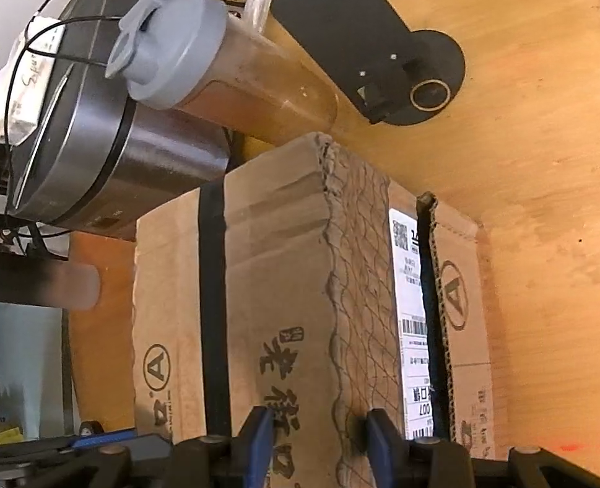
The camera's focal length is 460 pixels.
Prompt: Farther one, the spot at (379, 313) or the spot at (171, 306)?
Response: spot at (171, 306)

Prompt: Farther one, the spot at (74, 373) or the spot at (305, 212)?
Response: spot at (74, 373)

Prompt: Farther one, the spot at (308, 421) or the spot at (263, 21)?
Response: spot at (263, 21)

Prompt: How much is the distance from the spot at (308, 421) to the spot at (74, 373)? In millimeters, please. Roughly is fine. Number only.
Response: 662

